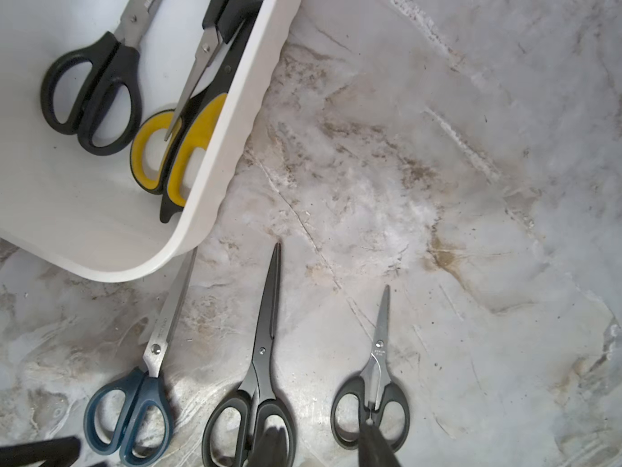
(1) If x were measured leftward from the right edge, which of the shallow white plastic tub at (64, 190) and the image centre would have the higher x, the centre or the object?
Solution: the object
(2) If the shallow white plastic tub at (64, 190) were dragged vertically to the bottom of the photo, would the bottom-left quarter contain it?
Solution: yes
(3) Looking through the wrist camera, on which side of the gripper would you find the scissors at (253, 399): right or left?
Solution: left
